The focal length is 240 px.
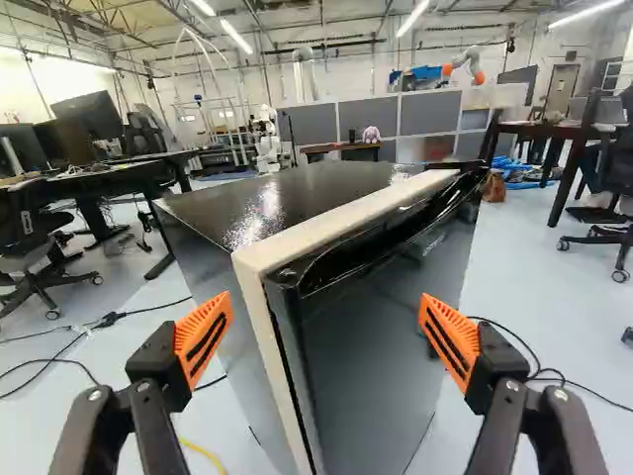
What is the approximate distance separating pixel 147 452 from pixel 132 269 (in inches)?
94.20

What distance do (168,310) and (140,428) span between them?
1.596 metres

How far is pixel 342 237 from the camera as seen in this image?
0.723ft

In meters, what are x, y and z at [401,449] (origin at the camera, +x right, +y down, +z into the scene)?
(0.172, 0.465, 0.536)

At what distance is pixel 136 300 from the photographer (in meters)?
1.518

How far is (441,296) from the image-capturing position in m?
0.430

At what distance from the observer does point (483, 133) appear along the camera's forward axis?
11.269 feet

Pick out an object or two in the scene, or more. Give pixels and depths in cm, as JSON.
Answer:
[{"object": "fridge", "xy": [382, 361], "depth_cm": 31.3}]

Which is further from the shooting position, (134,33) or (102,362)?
(134,33)

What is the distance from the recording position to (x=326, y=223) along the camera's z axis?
0.250m

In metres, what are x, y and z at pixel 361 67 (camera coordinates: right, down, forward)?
(0.944, -4.743, 6.215)

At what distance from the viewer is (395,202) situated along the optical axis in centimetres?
29.3

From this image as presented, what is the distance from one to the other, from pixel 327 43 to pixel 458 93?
4.358 meters

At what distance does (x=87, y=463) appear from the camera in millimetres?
78

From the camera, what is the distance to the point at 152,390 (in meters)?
0.102

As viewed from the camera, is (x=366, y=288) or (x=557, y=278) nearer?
(x=366, y=288)

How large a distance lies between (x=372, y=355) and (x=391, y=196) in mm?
203

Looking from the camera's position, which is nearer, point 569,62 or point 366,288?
point 366,288
